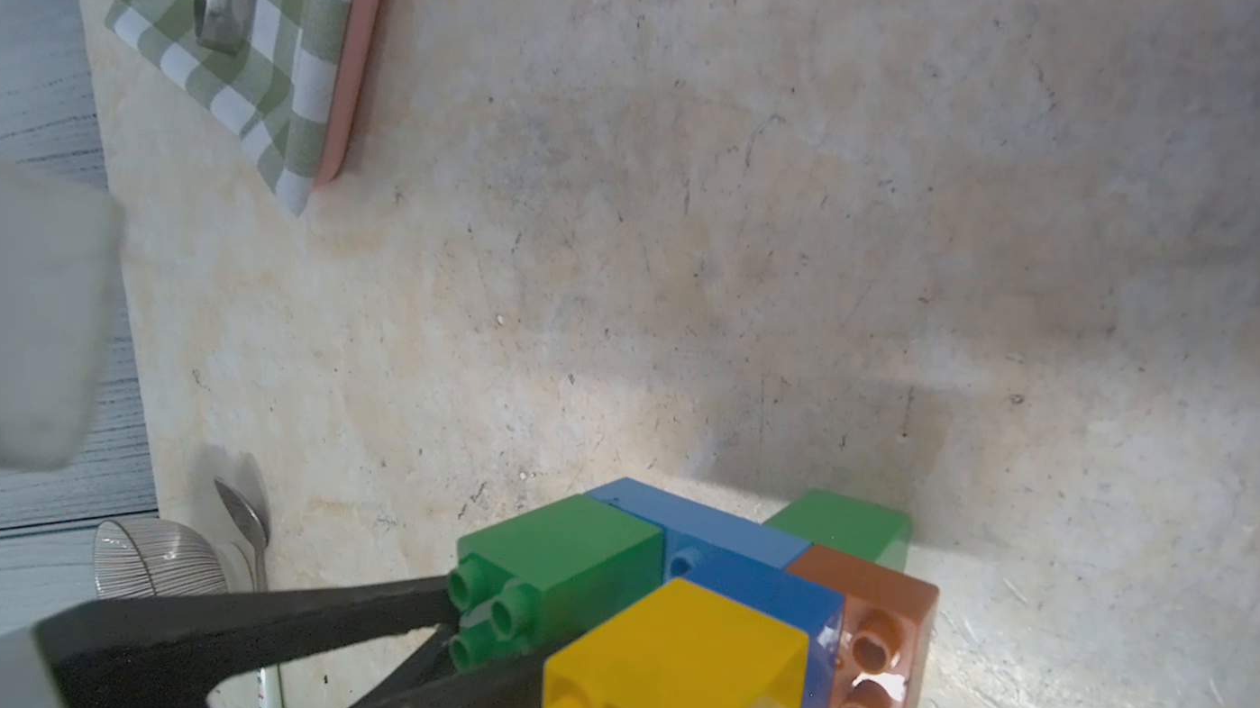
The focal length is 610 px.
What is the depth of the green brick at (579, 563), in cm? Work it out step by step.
Physical size ≈ 4.5 cm
Edge pixels: (459, 607), (663, 533)
Size in the image = √((663 - 459)² + (607 - 533)²) = 217 px
Distance = focal length × physical size / size in the image = 610 × 4.5 / 217 = 12.6 cm
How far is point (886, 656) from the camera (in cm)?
11.9
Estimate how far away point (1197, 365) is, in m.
0.142
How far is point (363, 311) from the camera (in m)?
0.315
